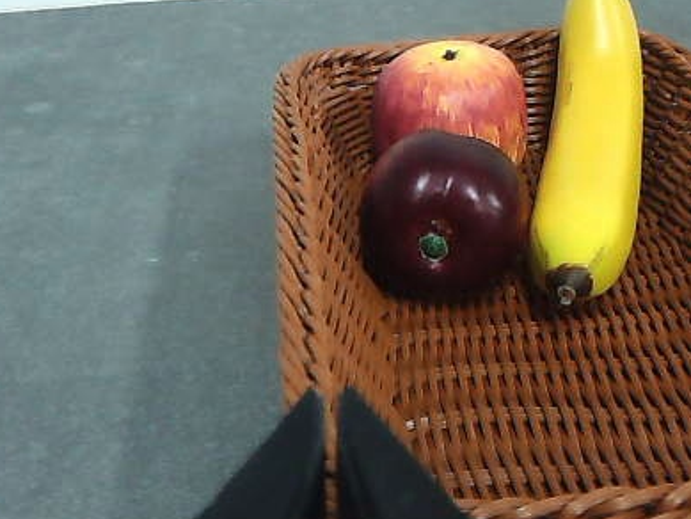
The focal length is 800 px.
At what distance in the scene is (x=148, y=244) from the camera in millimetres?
378

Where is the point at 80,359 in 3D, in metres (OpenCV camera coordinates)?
(-0.102, 0.039, 0.313)

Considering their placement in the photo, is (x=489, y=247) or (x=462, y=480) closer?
(x=462, y=480)

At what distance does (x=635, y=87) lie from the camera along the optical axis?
0.355m

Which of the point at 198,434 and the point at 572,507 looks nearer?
the point at 572,507

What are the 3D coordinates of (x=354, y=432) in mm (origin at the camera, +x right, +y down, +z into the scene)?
(1, 22, 105)

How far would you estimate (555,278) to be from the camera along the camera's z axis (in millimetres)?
282

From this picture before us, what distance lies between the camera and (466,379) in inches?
11.25

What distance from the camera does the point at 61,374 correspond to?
0.307 m

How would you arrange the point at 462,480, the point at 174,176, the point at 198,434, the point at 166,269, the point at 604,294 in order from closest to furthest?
the point at 462,480 → the point at 198,434 → the point at 604,294 → the point at 166,269 → the point at 174,176

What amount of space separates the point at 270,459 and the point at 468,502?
0.340 ft

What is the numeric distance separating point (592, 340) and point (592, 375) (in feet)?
0.062

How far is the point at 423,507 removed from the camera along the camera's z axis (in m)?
0.087

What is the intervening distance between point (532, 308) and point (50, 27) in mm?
502

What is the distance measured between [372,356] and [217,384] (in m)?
0.063

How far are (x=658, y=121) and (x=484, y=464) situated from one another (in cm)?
19.9

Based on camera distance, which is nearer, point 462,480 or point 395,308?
point 462,480

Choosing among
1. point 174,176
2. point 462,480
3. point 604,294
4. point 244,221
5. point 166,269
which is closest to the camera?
point 462,480

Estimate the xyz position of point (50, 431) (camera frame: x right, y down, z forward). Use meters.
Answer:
(-0.103, 0.060, 0.284)

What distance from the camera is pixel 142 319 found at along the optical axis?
0.331m

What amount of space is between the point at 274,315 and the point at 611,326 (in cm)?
13.1

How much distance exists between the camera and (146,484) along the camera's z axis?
26.3 cm

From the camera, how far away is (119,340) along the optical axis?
0.321 m
